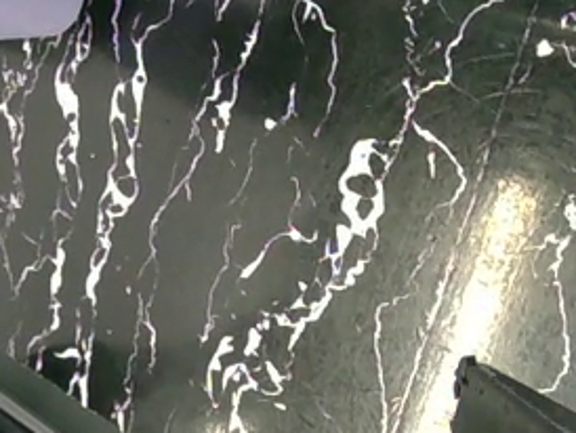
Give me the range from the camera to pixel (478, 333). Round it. 35 cm
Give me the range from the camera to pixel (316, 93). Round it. 40 cm
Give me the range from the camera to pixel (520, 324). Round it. 34 cm
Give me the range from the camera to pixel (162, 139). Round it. 46 cm
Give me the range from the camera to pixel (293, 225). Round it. 41 cm
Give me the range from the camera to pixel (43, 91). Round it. 52 cm
